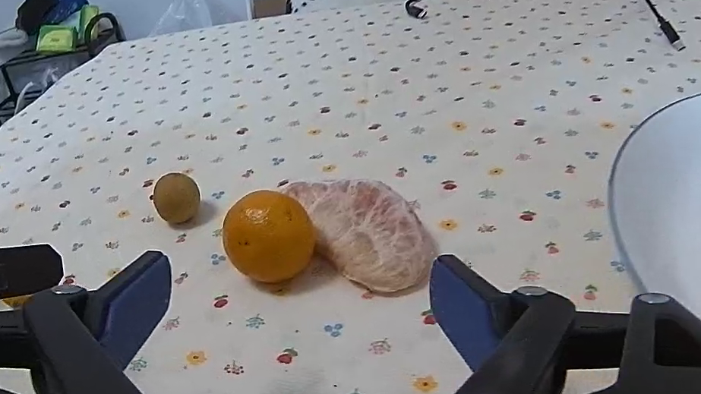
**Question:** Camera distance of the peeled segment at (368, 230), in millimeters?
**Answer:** Estimated at 238 mm.

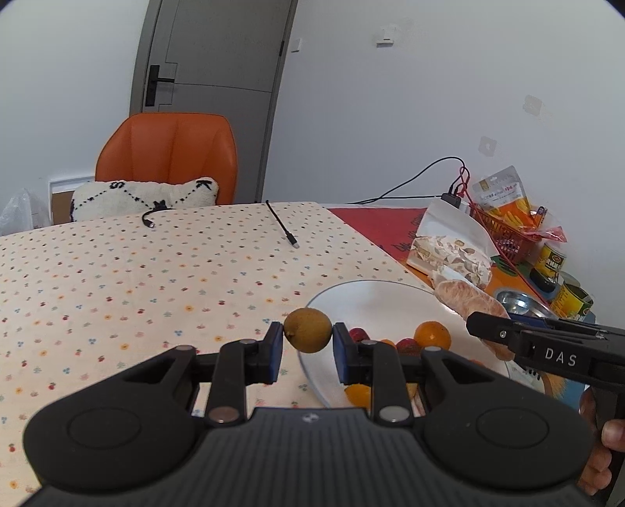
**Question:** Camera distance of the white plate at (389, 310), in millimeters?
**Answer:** Estimated at 309 mm.

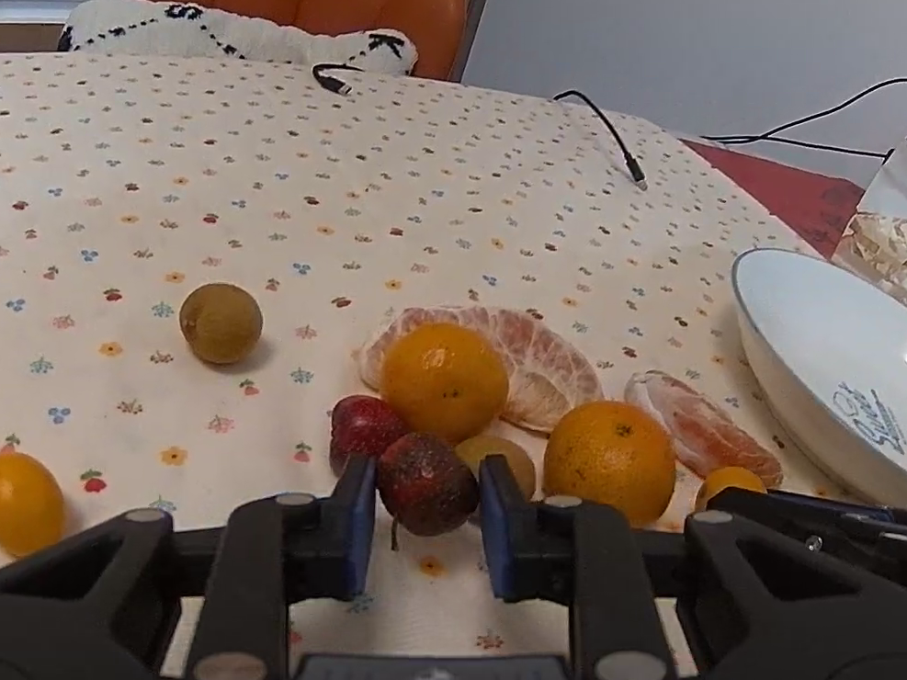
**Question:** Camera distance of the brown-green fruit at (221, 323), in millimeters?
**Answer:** Estimated at 214 mm.

